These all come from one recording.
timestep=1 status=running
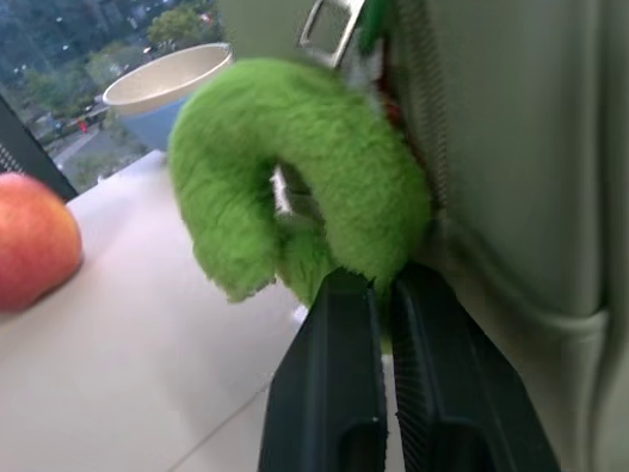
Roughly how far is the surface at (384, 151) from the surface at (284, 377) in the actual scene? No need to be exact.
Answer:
4 cm
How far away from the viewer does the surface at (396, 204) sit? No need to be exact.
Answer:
8 cm
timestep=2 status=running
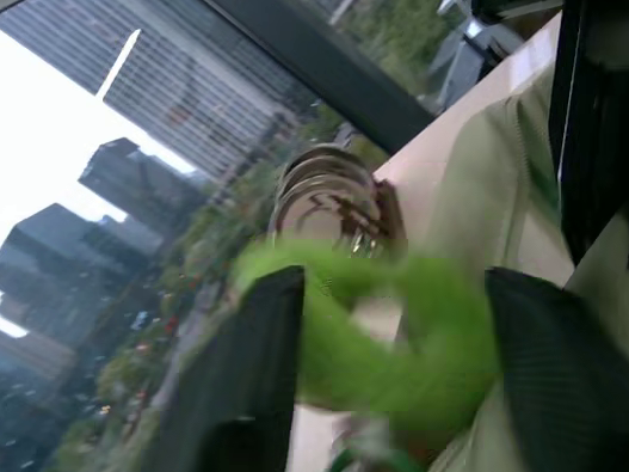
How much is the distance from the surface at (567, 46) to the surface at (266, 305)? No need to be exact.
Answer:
10 cm
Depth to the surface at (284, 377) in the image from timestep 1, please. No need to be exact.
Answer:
7 cm
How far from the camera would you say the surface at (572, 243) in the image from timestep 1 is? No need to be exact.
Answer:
7 cm
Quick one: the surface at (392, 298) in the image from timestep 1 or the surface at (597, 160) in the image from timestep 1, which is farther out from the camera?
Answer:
the surface at (392, 298) in the image from timestep 1
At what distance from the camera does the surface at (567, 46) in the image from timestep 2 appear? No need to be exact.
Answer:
11 cm
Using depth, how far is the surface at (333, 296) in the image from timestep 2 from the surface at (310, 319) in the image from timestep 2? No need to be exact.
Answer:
1 cm
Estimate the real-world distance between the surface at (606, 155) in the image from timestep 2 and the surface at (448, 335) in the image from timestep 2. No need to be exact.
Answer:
5 cm
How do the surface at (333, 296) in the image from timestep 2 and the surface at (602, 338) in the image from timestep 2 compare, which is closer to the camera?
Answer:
the surface at (602, 338) in the image from timestep 2
